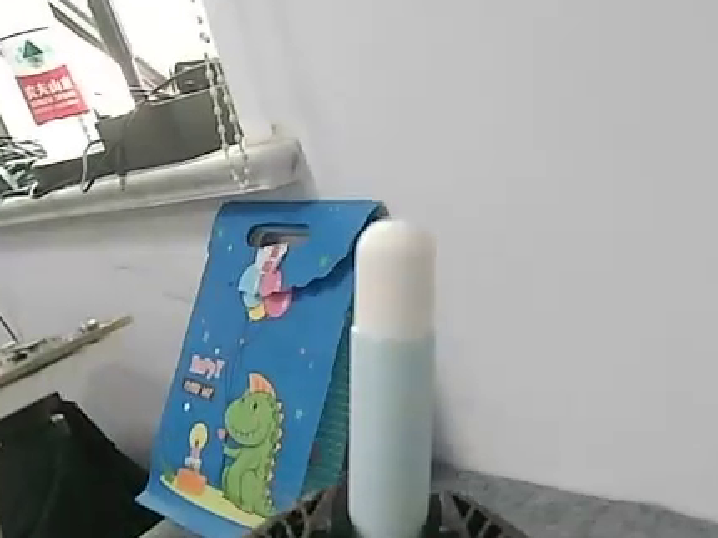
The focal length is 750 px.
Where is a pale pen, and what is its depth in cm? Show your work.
Position in the image: (389, 398)
Edges: (348, 491), (429, 492)
Apparent span = √((429 − 348)² + (492 − 491)²) = 81 px
True span ≈ 1.2 cm
Distance from the camera = focal length × true span / apparent span = 750 × 1.2 / 81 = 11.1 cm
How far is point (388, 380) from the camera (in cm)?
10.6
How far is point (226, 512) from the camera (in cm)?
56.2
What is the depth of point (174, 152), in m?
0.679
